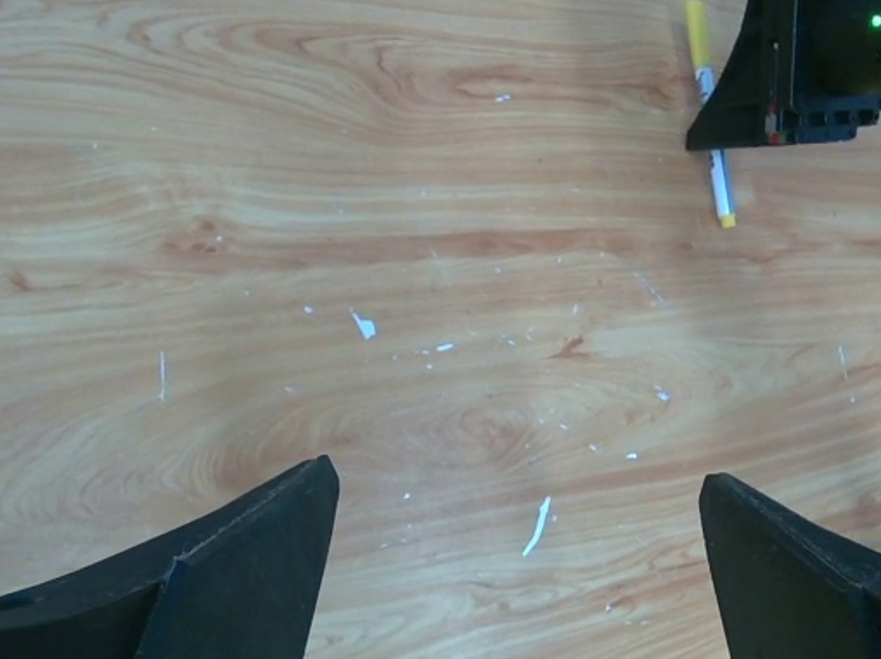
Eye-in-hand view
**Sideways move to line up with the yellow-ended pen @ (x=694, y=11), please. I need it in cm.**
For the yellow-ended pen @ (x=694, y=11): 11.0cm right.

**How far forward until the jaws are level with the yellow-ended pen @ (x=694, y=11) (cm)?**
Around 41.2cm forward.

